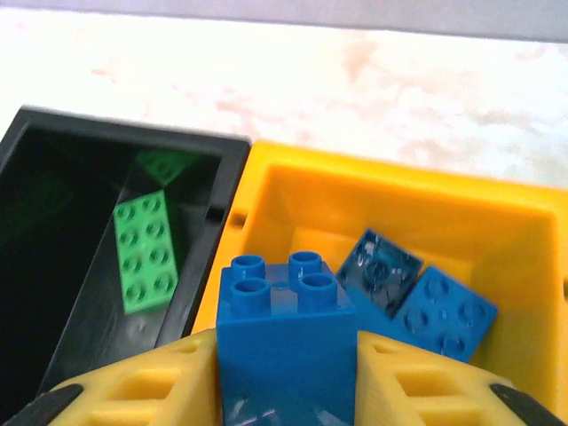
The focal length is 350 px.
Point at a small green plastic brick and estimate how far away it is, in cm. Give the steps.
Pixel: (145, 246)
Edge pixels: (118, 256), (172, 248)
Span in pixels = √((172 - 118)² + (256 - 248)²) = 55 px
Actual span ≈ 3.2 cm
Depth = focal length × actual span / span in pixels = 350 × 3.2 / 55 = 20.4 cm
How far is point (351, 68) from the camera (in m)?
0.24
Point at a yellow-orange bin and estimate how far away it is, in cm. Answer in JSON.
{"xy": [495, 234], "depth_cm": 14.1}
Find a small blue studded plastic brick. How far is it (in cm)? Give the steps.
Pixel: (287, 326)
Edge pixels: (217, 339), (356, 339)
Span in pixels = 356 - 217 = 139 px
Actual span ≈ 3.0 cm
Depth = focal length × actual span / span in pixels = 350 × 3.0 / 139 = 7.6 cm
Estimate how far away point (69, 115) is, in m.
0.16
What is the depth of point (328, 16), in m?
0.25
